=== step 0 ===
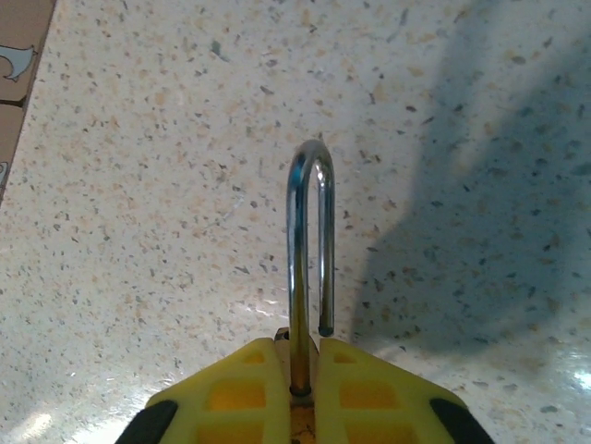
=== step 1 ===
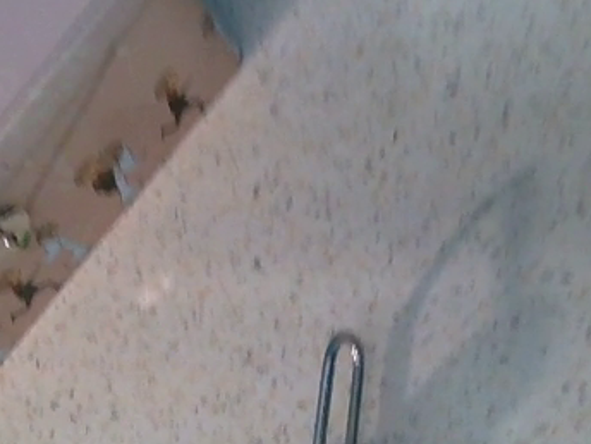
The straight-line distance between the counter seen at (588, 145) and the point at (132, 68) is 16.7 cm.
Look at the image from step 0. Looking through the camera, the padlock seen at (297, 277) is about 7.4 cm away.
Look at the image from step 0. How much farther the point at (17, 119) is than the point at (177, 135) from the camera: 2.9 cm.
